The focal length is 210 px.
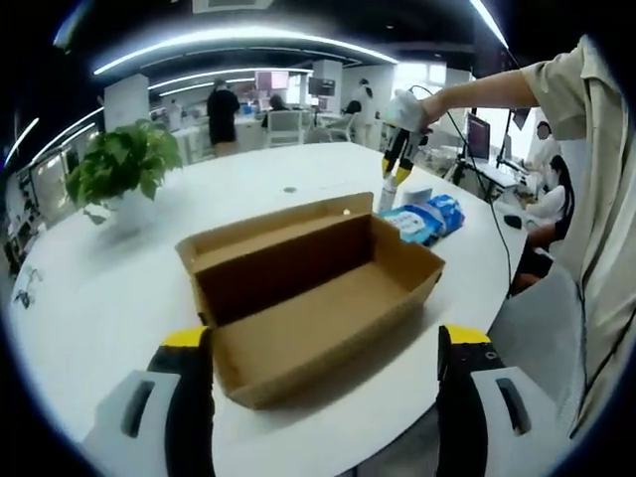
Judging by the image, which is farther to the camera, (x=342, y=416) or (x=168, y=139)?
(x=168, y=139)

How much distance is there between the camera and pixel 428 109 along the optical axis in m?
0.318

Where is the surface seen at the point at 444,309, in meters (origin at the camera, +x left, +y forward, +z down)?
(-0.196, 0.293, 0.120)

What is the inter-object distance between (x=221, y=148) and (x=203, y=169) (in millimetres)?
1980

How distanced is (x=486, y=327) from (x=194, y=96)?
260.36 inches

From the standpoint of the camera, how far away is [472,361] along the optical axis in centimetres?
6.4

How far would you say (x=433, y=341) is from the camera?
0.247 metres

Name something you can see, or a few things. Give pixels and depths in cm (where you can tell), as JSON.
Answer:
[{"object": "brown cardboard shoe box", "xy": [298, 328], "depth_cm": 26.2}, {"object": "potted plant", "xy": [118, 169]}]

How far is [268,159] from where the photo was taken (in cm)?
88.8

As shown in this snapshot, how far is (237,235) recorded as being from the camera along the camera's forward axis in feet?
1.246

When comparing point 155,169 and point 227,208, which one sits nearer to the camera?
point 155,169

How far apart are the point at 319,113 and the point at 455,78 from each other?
342.8 centimetres

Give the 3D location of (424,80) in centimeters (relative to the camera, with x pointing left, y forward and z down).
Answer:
(-246.9, 373.1, -388.9)

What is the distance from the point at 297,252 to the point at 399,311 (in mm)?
158

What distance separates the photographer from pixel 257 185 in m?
0.642

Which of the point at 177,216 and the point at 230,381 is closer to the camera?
the point at 230,381

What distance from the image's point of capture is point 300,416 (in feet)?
0.545

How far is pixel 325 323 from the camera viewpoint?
0.891ft
